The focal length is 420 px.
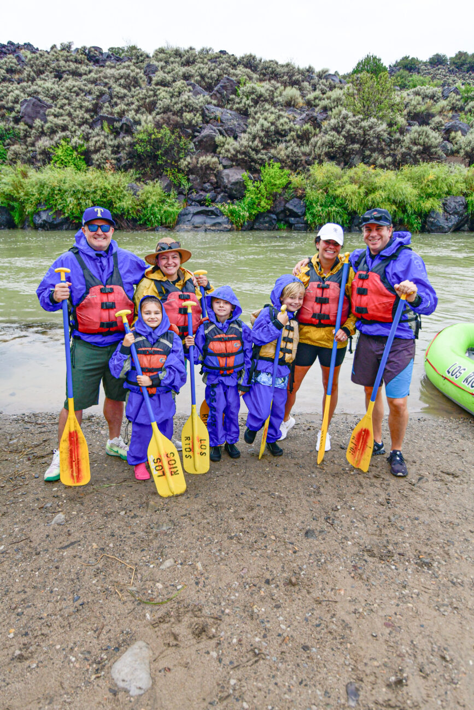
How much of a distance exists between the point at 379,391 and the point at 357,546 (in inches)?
55.5

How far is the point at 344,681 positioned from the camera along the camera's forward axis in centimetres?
182

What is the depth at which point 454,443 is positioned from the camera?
394 centimetres

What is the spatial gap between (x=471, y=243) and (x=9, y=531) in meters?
20.2

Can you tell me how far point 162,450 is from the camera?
10.1 feet

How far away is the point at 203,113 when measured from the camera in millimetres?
28281

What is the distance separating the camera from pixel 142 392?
3090 millimetres

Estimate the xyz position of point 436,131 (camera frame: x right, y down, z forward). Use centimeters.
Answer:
(1358, -1528, 2842)

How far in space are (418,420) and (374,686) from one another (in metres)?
3.10

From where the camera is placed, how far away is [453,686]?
1786 millimetres

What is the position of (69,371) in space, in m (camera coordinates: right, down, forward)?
(-1.30, 0.13, 3.23)

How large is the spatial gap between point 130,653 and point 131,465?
5.08 feet

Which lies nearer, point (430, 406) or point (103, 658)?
point (103, 658)

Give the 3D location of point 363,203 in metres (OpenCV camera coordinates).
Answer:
(6.37, -7.59, 20.91)

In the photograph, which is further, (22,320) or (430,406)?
(22,320)

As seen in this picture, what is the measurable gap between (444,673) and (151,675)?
129 centimetres

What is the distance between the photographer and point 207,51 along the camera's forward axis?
126 feet

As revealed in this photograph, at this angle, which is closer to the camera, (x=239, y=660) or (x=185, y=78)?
(x=239, y=660)

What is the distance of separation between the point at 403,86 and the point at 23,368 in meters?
50.9

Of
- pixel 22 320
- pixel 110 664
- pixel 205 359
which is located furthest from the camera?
pixel 22 320

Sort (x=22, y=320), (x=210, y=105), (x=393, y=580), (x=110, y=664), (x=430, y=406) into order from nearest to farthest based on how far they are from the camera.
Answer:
(x=110, y=664)
(x=393, y=580)
(x=430, y=406)
(x=22, y=320)
(x=210, y=105)

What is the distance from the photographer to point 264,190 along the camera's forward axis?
22.4m

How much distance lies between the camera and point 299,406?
15.8 feet
